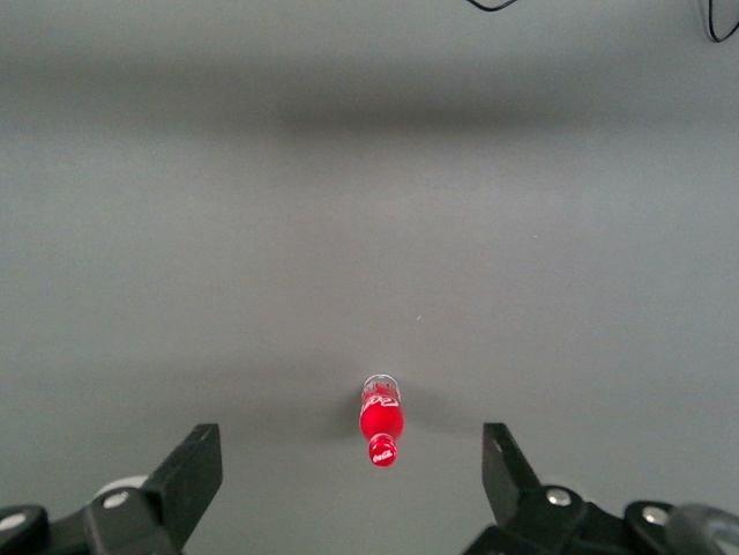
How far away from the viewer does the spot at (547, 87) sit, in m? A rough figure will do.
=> 0.60
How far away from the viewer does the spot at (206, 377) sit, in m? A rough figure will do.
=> 0.64
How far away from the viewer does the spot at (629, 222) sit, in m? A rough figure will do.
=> 0.61
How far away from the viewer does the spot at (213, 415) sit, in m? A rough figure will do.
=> 0.66
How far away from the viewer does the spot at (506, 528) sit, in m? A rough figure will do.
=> 0.09
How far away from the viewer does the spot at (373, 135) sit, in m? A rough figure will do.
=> 0.60
